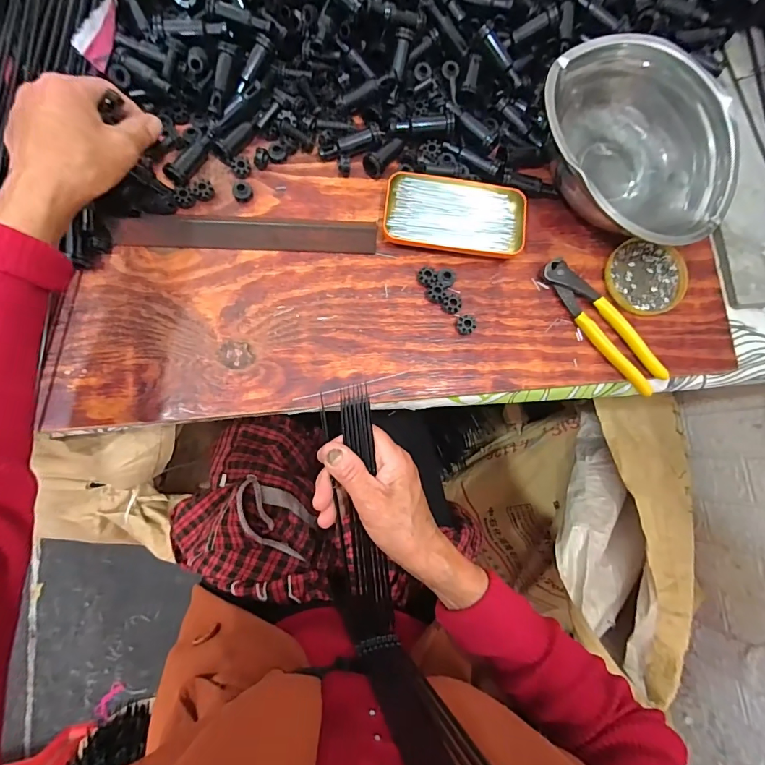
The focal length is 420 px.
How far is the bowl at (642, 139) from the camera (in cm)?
42.3
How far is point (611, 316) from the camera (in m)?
0.42
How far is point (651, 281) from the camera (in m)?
0.43
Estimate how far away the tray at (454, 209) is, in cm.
42.6
